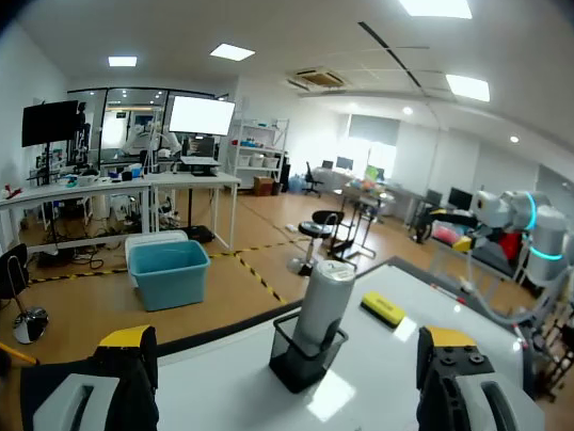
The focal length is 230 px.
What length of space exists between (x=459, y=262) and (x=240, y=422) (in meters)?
3.762

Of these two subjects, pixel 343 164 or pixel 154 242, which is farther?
pixel 343 164

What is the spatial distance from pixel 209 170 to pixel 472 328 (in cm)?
223.3

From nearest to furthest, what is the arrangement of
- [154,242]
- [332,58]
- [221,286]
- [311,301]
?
[311,301], [154,242], [221,286], [332,58]

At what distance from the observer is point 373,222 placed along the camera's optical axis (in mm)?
4335

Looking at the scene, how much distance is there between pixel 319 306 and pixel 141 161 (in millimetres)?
2903

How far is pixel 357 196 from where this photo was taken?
2.196 meters

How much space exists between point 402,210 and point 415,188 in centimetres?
66.6

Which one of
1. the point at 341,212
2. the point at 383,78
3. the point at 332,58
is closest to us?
the point at 341,212

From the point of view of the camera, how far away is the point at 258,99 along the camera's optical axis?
4.609 meters

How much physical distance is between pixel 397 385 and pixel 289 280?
1717mm

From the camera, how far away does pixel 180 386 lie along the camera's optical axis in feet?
0.726

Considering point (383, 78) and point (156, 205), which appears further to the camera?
point (383, 78)

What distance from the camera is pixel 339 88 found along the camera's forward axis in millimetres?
4133

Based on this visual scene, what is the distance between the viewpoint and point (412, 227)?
14.605 ft

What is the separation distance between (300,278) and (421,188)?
3690mm

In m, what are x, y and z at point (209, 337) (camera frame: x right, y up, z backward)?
(-0.133, -0.204, -0.326)

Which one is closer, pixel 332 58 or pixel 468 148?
pixel 332 58

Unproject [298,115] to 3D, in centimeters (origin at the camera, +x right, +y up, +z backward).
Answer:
(26.8, 247.9, -521.6)

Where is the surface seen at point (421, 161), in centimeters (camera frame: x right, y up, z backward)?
(285.3, 120.2, -411.1)

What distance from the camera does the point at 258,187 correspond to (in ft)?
15.282

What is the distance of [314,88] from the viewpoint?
176.47 inches

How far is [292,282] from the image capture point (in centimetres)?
193.0
